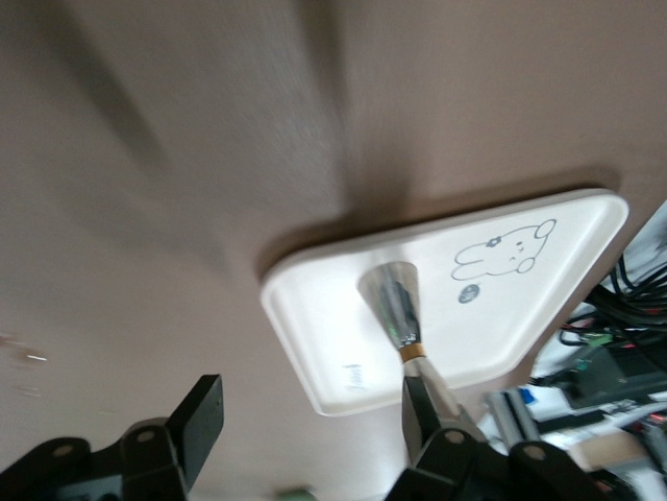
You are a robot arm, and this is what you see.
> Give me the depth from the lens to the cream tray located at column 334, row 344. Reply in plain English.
Somewhere near 32.8 cm.
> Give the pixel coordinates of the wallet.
I don't see any wallet in this image.
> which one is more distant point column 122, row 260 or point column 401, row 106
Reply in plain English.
Point column 122, row 260 is deeper.
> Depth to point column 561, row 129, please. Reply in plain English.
About 19.2 cm.
